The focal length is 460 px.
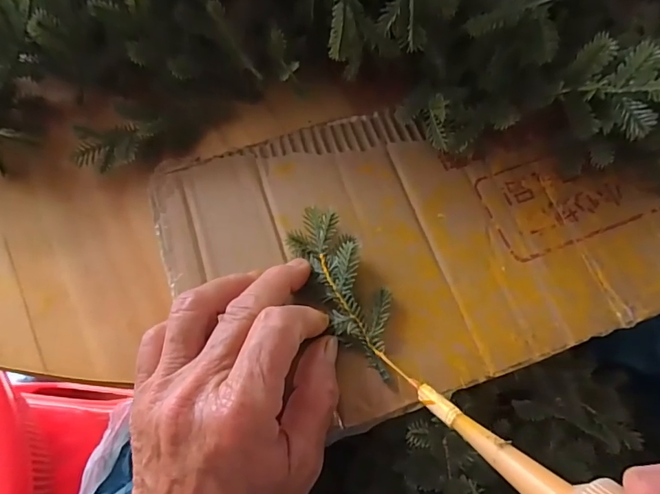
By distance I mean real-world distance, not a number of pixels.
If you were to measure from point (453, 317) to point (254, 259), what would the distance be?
10.9 cm

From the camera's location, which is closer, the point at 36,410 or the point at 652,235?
the point at 652,235

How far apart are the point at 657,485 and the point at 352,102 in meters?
0.245

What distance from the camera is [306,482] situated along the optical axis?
0.194 meters

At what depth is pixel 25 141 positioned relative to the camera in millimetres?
266

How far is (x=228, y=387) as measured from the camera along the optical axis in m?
0.174

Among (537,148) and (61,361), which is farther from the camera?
(537,148)

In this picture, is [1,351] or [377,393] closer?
[377,393]

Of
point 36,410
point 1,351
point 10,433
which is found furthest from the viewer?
point 36,410

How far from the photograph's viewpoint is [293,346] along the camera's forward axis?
18.8 centimetres

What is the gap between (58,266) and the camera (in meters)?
0.263

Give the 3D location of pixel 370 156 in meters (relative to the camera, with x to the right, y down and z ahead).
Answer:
(0.024, -0.054, 0.272)

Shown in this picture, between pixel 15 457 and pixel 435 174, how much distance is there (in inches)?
14.33

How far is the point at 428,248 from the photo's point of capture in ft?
0.817

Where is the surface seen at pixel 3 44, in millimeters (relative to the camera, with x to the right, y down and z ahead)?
(-184, -115, 267)

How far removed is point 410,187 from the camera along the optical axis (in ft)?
0.860

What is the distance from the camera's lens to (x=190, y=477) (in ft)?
0.552

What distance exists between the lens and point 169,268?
254 millimetres

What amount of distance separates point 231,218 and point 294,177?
0.043 meters

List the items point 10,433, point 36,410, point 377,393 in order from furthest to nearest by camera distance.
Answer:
point 36,410 > point 10,433 > point 377,393

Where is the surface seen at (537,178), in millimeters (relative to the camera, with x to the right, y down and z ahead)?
(120, -40, 261)

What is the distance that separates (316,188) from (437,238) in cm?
7.4

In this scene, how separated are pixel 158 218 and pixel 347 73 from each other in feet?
0.442
